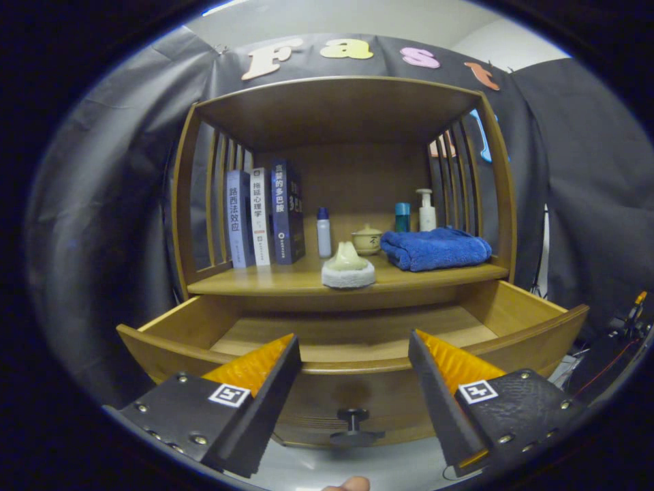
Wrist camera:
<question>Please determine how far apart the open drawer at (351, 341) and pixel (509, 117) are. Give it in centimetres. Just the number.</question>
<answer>121.1</answer>
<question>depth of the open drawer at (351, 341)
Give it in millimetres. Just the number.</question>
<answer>332</answer>
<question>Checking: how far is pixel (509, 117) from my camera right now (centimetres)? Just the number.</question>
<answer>59.3</answer>
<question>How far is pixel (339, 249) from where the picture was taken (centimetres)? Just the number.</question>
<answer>31.0</answer>
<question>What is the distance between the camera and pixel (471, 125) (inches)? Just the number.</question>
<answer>24.2</answer>
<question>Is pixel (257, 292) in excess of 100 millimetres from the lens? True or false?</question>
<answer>True.</answer>
